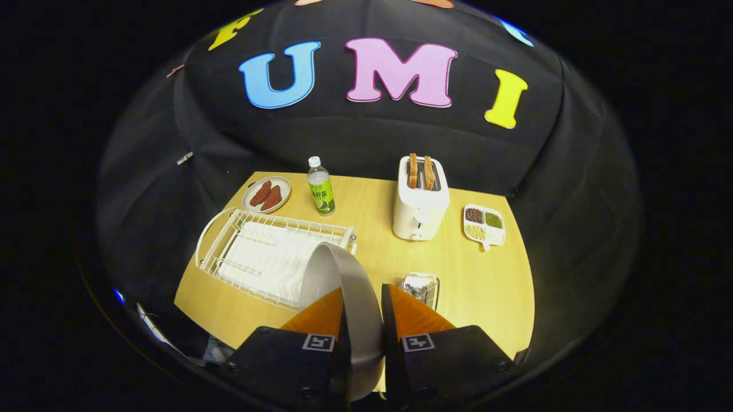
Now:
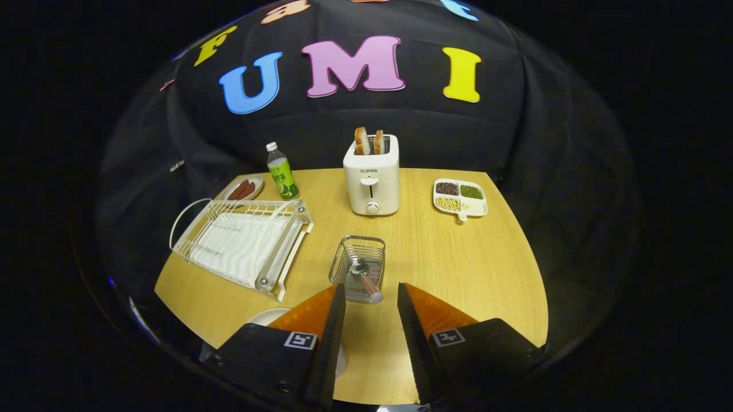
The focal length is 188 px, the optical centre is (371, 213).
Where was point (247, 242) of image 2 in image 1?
[288, 260]
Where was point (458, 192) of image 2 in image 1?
[483, 220]
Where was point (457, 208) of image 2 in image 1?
[482, 236]
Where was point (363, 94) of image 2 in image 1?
[406, 105]
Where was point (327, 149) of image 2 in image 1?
[360, 158]
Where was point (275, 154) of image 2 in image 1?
[316, 170]
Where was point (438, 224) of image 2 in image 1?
[466, 251]
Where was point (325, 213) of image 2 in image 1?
[366, 234]
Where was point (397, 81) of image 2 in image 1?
[445, 98]
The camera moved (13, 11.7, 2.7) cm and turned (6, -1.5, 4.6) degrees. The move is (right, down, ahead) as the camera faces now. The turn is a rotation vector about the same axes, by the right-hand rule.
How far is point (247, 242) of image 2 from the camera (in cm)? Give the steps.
Same point in image 1: (288, 260)
Lens distortion: too large to triangulate
Estimated depth ≈ 40.0 cm
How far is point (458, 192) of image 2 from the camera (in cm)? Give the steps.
Same point in image 1: (483, 220)
Lens distortion: too large to triangulate
Estimated depth ≈ 47.0 cm
